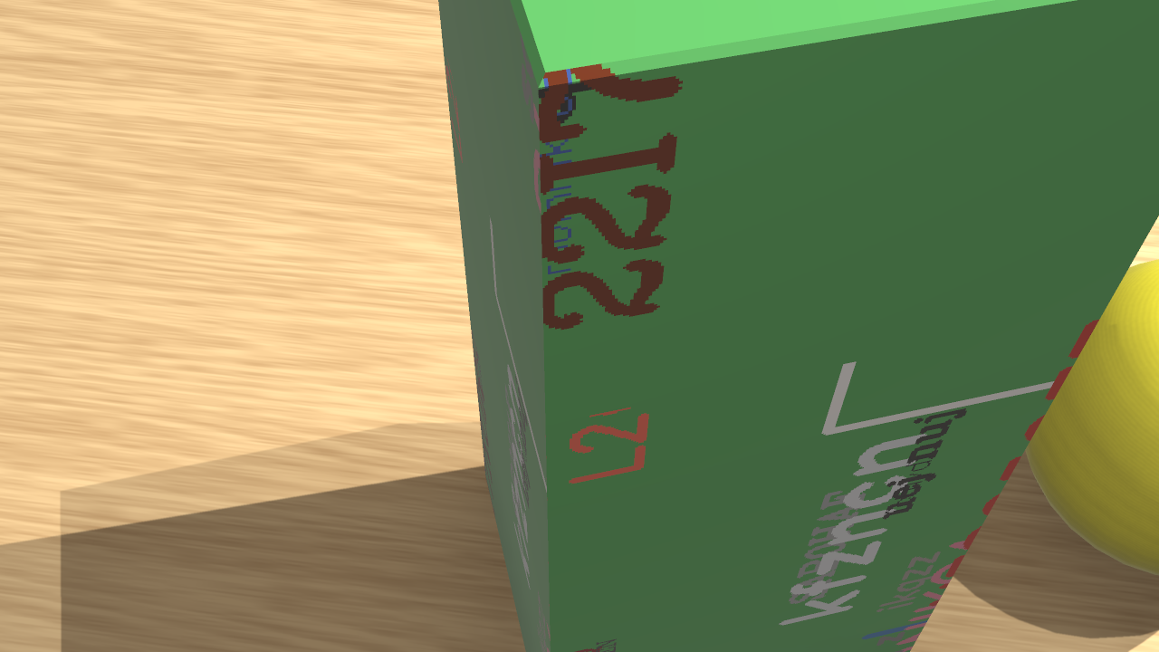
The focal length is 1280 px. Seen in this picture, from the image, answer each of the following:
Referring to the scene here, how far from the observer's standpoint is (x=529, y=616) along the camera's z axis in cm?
23.7

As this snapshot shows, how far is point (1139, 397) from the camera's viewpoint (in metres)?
0.240

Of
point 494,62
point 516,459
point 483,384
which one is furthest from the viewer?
point 483,384

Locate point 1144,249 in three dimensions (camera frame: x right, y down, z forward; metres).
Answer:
(0.148, -0.020, 0.335)

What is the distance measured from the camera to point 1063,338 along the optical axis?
162mm

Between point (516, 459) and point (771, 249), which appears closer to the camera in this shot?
point (771, 249)

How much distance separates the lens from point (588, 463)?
0.158 metres

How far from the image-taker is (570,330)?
13.5 cm

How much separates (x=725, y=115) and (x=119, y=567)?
0.698 feet

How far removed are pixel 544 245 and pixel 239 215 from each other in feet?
0.769

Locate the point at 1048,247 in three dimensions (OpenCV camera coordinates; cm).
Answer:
(5.3, -0.9, 14.4)

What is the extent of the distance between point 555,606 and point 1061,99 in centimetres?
10.5

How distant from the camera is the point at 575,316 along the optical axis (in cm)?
13.3

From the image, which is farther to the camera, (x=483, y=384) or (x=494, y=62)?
(x=483, y=384)

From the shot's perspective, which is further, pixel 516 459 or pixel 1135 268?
pixel 1135 268

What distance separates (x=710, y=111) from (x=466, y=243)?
0.350ft

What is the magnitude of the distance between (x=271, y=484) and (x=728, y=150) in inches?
7.87

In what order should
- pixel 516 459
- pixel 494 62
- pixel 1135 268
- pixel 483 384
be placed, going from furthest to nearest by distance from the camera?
1. pixel 1135 268
2. pixel 483 384
3. pixel 516 459
4. pixel 494 62

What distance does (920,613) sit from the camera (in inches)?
9.15

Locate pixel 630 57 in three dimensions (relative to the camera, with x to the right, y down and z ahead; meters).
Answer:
(0.004, -0.022, 0.107)

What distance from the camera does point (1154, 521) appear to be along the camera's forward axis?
24.4cm

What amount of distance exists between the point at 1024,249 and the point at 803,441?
4.0 centimetres

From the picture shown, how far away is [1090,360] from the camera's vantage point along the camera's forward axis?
9.83 inches
